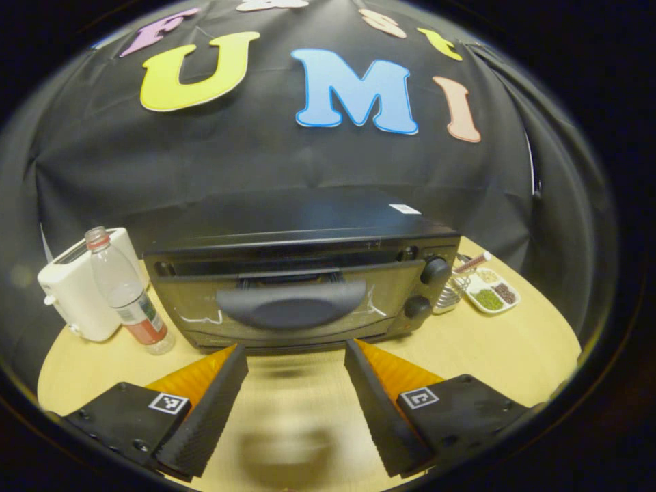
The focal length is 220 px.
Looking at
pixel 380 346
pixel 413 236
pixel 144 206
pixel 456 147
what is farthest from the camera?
pixel 456 147

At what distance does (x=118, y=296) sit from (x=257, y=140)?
0.490 meters

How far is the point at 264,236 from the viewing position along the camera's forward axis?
0.161 metres

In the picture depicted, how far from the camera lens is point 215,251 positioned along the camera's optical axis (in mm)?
143

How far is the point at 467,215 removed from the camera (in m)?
0.784

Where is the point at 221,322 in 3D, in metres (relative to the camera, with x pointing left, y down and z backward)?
(0.100, 0.086, -0.182)

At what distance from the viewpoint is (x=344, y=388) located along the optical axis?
8.11 inches

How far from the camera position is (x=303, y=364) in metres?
0.237

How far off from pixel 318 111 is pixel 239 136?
215 millimetres

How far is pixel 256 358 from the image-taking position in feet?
0.781

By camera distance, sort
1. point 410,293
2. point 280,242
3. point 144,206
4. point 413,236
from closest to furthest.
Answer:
1. point 280,242
2. point 413,236
3. point 410,293
4. point 144,206

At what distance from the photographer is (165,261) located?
0.137 metres

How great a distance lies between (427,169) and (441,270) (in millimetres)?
580

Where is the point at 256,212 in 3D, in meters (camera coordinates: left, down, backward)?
(0.075, -0.042, -0.222)

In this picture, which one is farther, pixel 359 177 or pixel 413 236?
pixel 359 177

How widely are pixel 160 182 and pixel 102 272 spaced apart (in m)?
0.421

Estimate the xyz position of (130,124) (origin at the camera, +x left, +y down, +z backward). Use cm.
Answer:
(50.1, -38.9, -30.8)

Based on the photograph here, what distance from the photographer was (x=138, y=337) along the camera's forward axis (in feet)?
0.588

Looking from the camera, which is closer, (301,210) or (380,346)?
(301,210)

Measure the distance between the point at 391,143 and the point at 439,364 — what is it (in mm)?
608

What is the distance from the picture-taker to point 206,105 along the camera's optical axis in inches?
14.77

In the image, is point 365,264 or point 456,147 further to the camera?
point 456,147

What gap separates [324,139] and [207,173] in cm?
32.2
